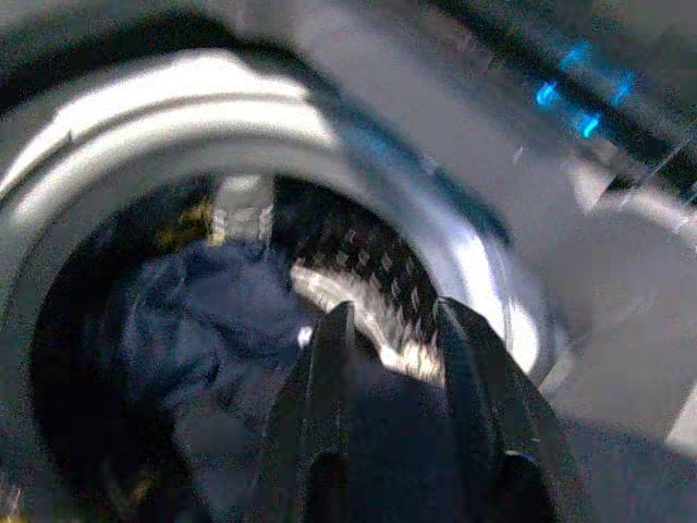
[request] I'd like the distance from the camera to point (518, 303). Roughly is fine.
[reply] around 31 centimeters
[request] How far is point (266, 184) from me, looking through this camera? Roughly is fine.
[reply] around 50 centimeters
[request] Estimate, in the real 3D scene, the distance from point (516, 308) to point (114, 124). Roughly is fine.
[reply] around 33 centimeters
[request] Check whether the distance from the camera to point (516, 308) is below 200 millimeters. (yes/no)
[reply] no
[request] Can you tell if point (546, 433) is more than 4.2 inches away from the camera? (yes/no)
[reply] no
